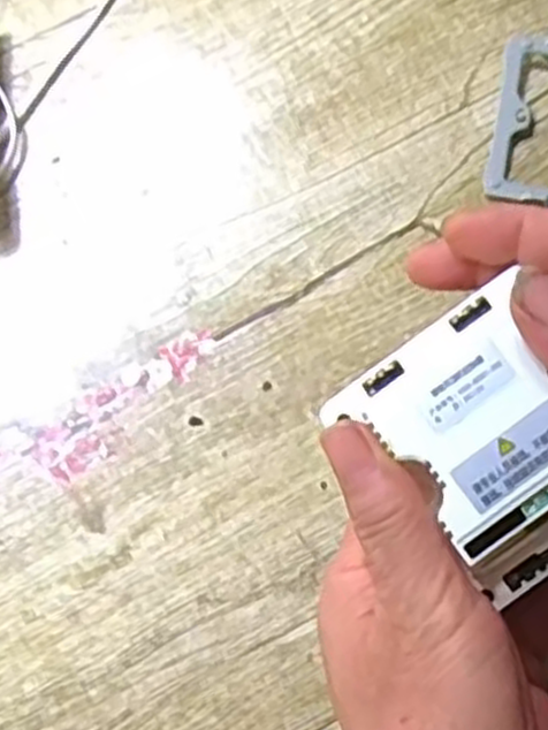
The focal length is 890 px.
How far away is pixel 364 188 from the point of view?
393 millimetres

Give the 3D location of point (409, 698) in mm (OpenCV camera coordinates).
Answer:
(37, 91, 240)

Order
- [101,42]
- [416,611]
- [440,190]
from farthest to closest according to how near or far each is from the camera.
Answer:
1. [101,42]
2. [440,190]
3. [416,611]

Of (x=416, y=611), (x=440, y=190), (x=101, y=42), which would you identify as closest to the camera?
(x=416, y=611)

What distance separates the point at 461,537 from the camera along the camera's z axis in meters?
0.255

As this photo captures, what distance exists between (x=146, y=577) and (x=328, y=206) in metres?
0.174

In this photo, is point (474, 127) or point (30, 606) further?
point (474, 127)

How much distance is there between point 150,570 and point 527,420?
0.165 m

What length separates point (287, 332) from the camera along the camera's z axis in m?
0.374

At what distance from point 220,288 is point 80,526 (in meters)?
0.113

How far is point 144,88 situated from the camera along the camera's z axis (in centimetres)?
42.2

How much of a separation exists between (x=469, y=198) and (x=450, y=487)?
17.2cm

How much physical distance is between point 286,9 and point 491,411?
257 millimetres

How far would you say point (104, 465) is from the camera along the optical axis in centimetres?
36.3

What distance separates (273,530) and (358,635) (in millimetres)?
96

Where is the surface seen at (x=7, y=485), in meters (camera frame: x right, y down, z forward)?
(-0.105, 0.048, 0.364)

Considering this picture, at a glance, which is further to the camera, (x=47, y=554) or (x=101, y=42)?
(x=101, y=42)

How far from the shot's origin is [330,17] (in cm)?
42.5

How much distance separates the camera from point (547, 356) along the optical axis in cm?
24.8

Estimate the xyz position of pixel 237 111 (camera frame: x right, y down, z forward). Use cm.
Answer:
(-1.6, -11.6, 41.2)

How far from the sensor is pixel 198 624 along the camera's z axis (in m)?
0.339

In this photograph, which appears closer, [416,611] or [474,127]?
[416,611]

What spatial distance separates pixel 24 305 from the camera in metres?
0.391
